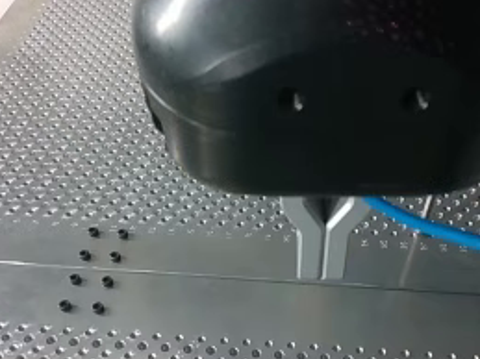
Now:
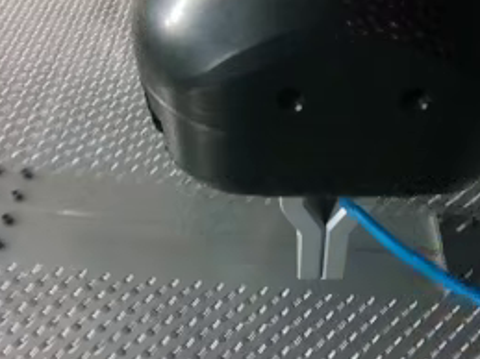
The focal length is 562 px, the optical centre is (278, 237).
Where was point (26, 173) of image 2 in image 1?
[123, 233]
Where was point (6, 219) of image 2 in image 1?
[106, 282]
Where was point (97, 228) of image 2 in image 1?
[192, 287]
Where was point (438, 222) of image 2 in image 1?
out of view
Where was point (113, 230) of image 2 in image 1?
[208, 289]
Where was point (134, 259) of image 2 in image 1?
[229, 319]
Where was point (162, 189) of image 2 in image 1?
[251, 243]
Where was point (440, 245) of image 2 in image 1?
out of view
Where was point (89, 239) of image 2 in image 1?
[185, 299]
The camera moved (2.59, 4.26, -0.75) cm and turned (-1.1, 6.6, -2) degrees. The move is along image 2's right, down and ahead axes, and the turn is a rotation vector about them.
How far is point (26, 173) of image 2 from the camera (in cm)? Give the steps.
Match in image 1: (123, 233)
Lens distortion: small
Corrected for the turn = (123, 233) rotated by (1.1, -6.6, 2) degrees = (51, 215)
Shift in y = 215 - 173 = 42 px
Pixels from centre = 215 - 237 = -22 px
Depth = (focal length * move down - pixels from centre * move ahead) / shift = (562 * 4.26 - (-22) * (-0.75)) / 42 = (2394.12 - 16.5) / 42 = 2377.62 / 42 = 56.6 cm
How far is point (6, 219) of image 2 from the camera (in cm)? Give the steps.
Match in image 1: (106, 282)
Lens distortion: small
Corrected for the turn = (106, 282) rotated by (1.1, -6.6, 2) degrees = (31, 265)
Shift in y = 265 - 219 = 46 px
Pixels from centre = 265 - 237 = 28 px
Depth = (focal length * move down - pixels from centre * move ahead) / shift = (562 * 4.26 - 28 * (-0.75)) / 46 = (2394.12 - (-21)) / 46 = 2415.12 / 46 = 52.5 cm
